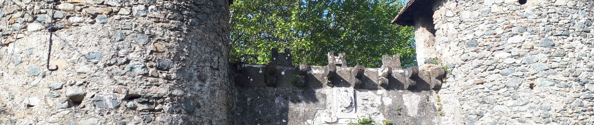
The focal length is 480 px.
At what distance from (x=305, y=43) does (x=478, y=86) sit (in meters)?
6.92

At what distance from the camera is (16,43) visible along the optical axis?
16.2ft

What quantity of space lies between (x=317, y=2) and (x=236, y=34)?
292cm

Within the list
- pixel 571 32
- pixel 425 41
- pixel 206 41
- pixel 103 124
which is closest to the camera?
pixel 103 124

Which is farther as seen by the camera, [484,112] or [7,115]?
[484,112]

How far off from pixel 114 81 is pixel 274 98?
105 inches

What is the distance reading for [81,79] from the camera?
186 inches

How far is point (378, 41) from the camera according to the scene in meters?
15.8

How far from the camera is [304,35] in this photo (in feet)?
47.5

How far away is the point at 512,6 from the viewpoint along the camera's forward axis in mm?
6957

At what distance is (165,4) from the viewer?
17.2 feet

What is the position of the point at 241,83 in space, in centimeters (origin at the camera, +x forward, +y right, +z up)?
(682, -79, -29)

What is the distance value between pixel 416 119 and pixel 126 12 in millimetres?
4573

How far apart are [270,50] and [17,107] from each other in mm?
8477

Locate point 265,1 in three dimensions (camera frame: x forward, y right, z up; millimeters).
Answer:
(13906, -902, 1763)

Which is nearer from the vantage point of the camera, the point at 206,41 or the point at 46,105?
the point at 46,105

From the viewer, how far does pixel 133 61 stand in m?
4.90

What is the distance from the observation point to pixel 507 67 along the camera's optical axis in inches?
264

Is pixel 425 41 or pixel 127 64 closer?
pixel 127 64

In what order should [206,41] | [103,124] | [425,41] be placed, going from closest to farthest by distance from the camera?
[103,124], [206,41], [425,41]

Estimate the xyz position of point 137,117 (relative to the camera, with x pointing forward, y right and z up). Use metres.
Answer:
(4.81, -1.58, -0.54)

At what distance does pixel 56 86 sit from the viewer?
471 cm

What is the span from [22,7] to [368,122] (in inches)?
185
